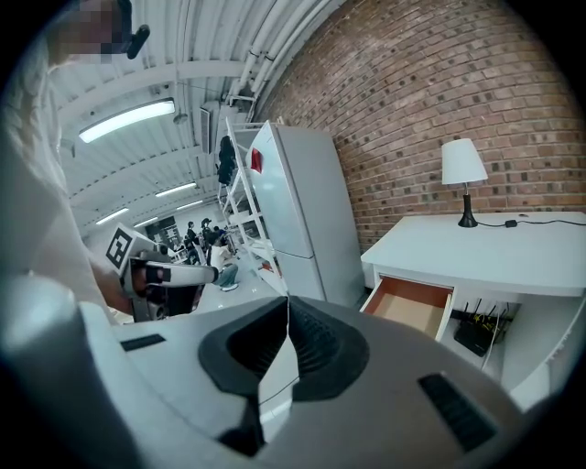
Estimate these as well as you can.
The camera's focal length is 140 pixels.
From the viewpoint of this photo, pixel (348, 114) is 32.5 inches away.
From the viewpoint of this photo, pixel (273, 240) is 46.5 inches away.
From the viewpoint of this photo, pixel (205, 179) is 152.5 inches away.
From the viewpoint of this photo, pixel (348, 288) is 41.4 inches away.
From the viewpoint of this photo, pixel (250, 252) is 84.9 inches away.
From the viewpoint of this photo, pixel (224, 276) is 84.5 inches away.
